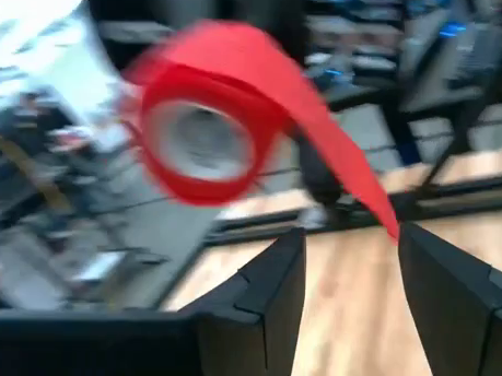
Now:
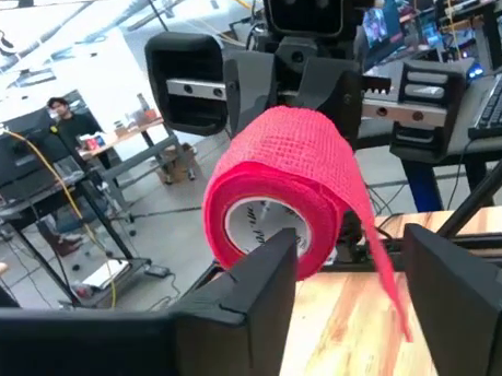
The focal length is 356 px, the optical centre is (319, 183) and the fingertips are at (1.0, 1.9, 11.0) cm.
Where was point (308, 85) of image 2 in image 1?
[246, 5]
